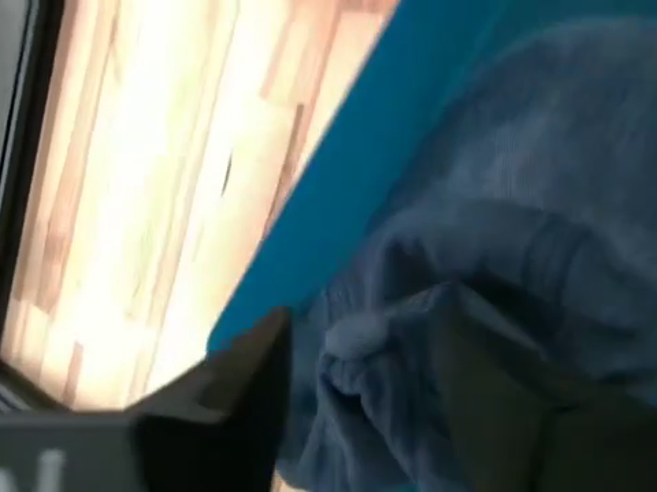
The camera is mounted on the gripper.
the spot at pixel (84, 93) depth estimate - 34 cm
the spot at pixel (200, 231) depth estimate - 29 cm
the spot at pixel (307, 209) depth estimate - 18 cm
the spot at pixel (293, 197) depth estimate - 17 cm
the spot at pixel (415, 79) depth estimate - 18 cm
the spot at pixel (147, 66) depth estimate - 31 cm
